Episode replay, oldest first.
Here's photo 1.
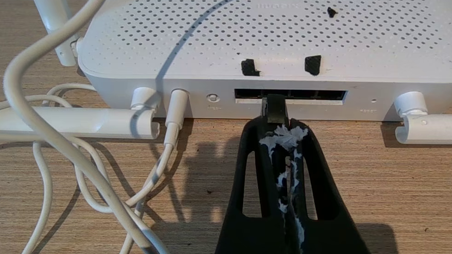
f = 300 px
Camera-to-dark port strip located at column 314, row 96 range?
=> 0.149 m
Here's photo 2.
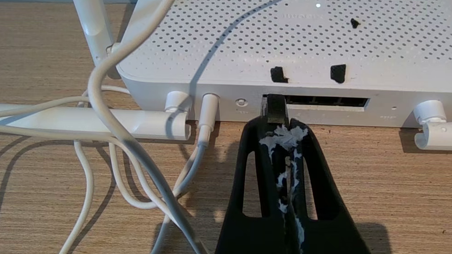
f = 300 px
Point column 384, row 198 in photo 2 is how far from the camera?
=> 0.145 m
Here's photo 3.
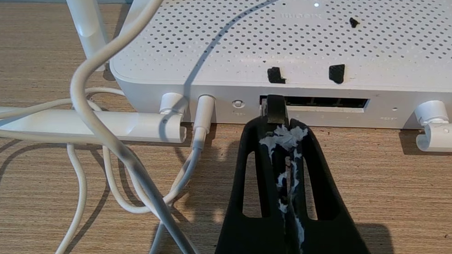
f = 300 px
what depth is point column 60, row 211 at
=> 0.156 m
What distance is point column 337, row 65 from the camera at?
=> 0.143 m
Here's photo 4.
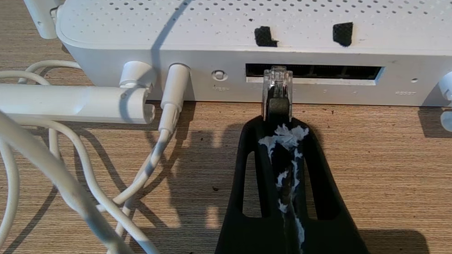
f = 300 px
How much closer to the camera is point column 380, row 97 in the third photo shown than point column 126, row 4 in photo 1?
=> 0.031 m
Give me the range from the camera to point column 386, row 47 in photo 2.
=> 0.153 m
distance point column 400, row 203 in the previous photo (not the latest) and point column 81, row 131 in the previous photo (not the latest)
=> 0.161 m
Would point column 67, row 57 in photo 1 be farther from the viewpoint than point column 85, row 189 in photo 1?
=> Yes
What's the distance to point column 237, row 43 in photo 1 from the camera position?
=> 0.150 m
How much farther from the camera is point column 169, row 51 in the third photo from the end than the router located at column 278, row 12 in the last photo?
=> 0.043 m
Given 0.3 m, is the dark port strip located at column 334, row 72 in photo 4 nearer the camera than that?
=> Yes
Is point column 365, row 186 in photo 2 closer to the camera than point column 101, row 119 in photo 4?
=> No
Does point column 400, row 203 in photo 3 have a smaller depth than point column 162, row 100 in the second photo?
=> Yes
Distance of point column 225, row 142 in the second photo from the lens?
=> 0.172 m
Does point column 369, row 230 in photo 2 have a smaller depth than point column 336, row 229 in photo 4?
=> No
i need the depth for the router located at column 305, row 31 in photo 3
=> 0.158 m
